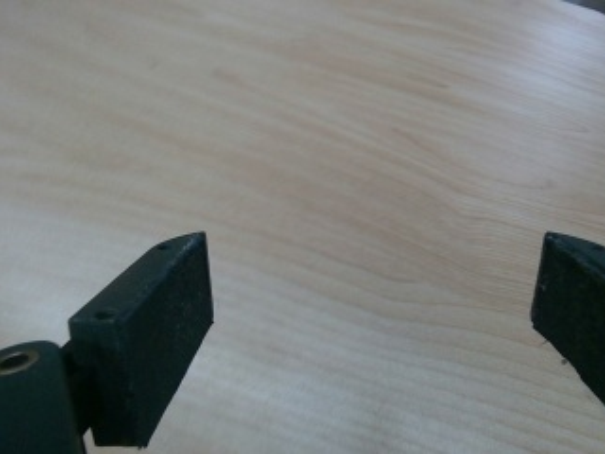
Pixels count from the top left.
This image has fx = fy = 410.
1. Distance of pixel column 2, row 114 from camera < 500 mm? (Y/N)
Y.
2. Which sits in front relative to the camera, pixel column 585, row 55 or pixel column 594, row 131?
Pixel column 594, row 131.
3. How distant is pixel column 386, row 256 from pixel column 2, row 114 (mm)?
212 mm.
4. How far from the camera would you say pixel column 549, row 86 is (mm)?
284 mm.
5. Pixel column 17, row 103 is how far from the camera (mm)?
232 mm.
